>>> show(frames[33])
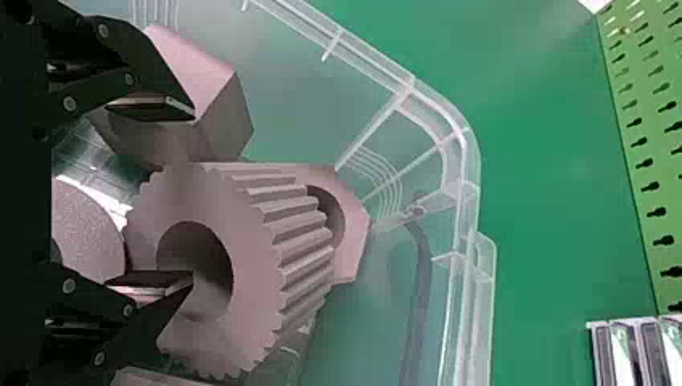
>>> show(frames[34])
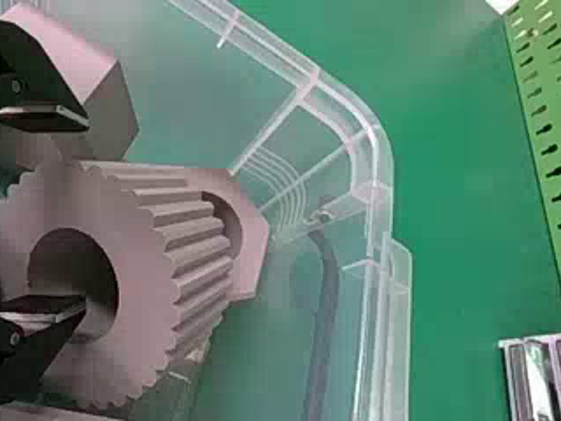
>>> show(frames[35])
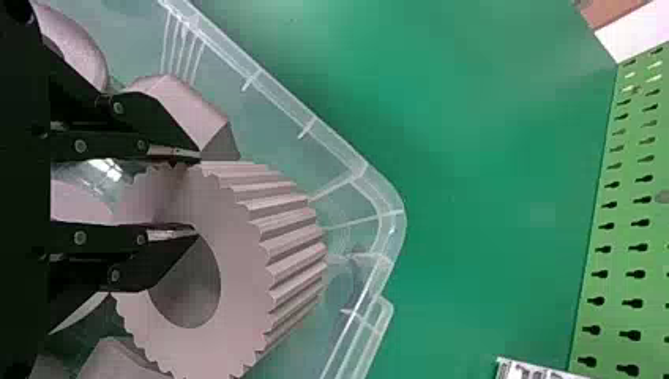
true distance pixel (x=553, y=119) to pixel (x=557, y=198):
0.163 m
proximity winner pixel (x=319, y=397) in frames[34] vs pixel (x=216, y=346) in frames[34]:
pixel (x=319, y=397) in frames[34]
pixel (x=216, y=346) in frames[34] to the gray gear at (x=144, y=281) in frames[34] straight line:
0.116 m
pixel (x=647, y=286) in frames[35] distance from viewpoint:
0.508 m
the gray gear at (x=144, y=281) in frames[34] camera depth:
0.139 m
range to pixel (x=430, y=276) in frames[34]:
0.412 m
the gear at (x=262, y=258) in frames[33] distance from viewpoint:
0.148 m
